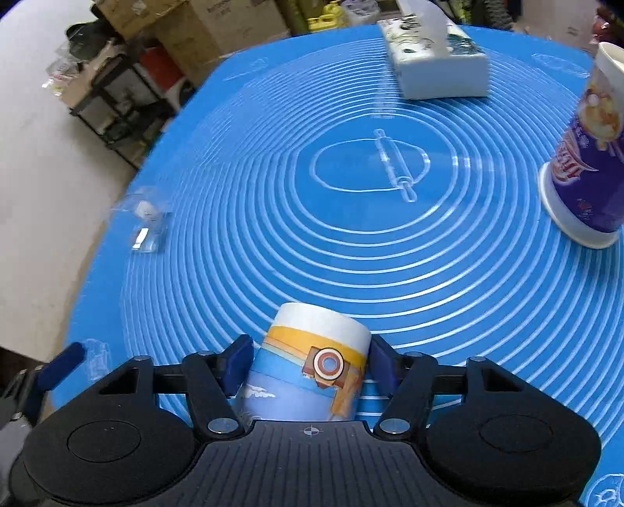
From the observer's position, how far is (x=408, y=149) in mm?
212

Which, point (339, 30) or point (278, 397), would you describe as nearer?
point (278, 397)

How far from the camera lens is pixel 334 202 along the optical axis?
0.215m

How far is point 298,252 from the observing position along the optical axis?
0.209 meters

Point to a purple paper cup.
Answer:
[585,168]

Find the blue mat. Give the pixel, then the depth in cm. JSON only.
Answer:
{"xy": [351, 254], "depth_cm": 19.4}

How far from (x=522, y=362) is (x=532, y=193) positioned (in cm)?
12.1

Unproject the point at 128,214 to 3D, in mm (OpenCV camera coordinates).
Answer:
(-237, -80, 325)

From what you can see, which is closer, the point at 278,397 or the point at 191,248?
the point at 278,397

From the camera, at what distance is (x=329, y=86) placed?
0.286m

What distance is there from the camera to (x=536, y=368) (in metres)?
0.124

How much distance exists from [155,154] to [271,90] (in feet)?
0.645

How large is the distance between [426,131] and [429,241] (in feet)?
0.361

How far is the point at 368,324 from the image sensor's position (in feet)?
0.562

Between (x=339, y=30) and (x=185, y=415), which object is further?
(x=339, y=30)

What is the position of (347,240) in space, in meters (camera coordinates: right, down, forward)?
(0.026, -0.024, 0.199)

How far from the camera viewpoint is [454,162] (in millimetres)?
193

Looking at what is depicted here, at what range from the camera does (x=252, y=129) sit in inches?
11.67

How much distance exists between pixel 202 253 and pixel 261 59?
14.87 inches
